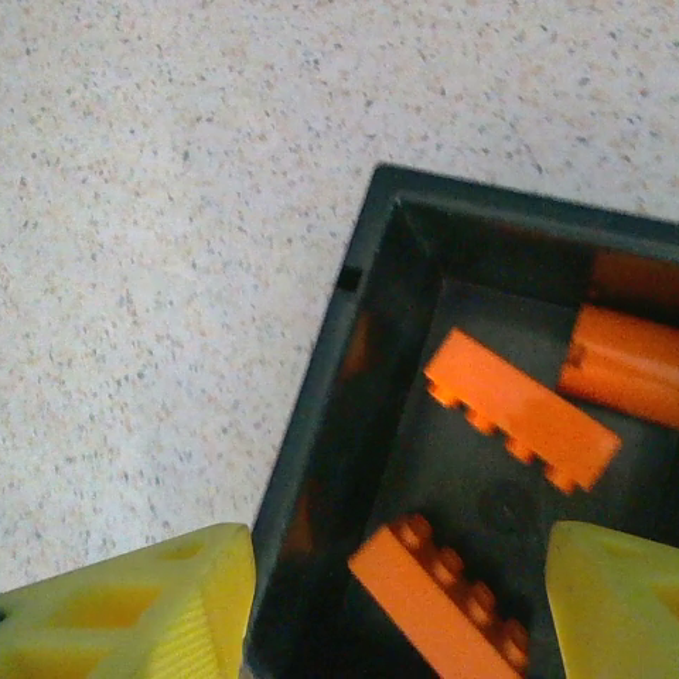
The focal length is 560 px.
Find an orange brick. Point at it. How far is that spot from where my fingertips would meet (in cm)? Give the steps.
Where the fingertips would meet: pixel (399, 550), depth: about 9.3 cm
Orange brick: pixel (443, 614), depth: about 17.5 cm
Ahead = object depth - fingertip depth = 17.5 - 9.3 = 8.2 cm
Right of the fingertips: about 1.5 cm
Down from the fingertips: about 5.1 cm
Total distance = sqrt(ahead^2 + right^2 + down^2) = sqrt(8.2^2 + 1.5^2 + 5.1^2) = 9.8 cm
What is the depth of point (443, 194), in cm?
14.9
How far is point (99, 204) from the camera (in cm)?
28.2
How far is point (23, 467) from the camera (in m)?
0.270
